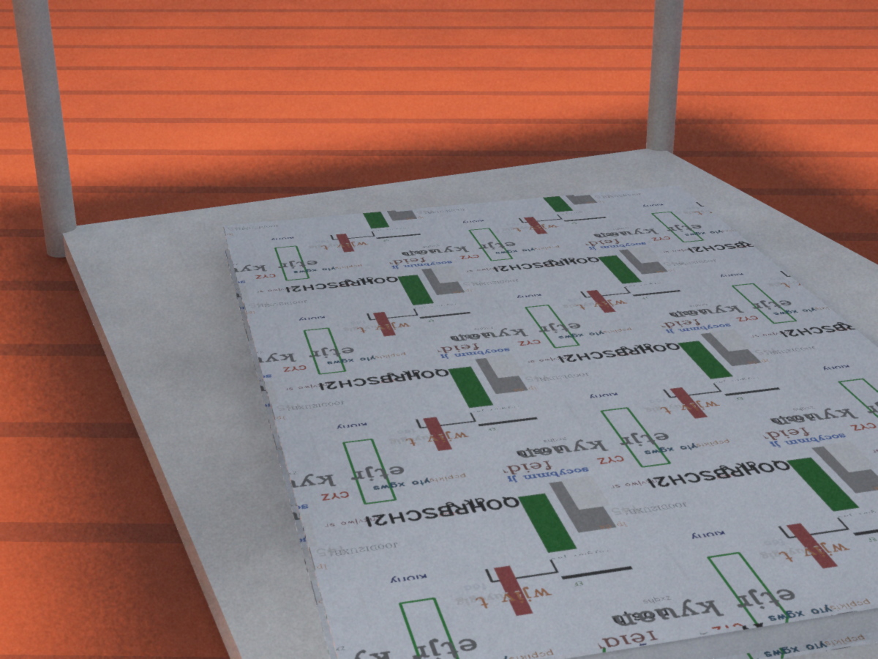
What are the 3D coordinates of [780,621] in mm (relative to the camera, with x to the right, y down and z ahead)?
(66, 56, 260)

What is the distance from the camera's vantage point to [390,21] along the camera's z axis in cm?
83.5

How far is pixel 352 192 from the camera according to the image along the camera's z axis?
1.693 ft

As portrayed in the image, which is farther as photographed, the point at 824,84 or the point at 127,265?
the point at 824,84

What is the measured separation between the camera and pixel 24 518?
32.9 cm

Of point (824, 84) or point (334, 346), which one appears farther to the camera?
point (824, 84)

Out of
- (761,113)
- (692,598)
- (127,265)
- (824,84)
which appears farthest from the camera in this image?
(824,84)

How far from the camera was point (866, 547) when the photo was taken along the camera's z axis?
282 millimetres

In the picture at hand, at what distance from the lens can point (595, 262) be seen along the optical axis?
1.394 feet

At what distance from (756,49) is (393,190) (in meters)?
0.33

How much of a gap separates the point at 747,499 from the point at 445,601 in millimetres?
76

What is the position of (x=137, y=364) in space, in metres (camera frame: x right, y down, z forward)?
(-0.086, 0.010, 0.383)

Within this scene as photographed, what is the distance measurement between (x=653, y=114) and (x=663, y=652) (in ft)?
1.10

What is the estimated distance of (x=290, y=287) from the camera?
408mm

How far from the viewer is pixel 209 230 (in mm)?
480

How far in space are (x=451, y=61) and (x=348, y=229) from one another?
0.32 meters

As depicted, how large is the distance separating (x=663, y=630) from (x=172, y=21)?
667 millimetres

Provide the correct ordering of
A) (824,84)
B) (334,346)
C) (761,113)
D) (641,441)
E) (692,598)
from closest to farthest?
(692,598) < (641,441) < (334,346) < (761,113) < (824,84)

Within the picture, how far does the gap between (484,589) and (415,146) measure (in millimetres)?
360

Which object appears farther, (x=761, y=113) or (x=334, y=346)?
(x=761, y=113)

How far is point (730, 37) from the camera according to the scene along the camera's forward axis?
79.1cm

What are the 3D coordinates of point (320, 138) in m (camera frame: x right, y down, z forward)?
(-0.054, -0.087, 0.613)

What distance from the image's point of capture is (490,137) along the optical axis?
0.61m
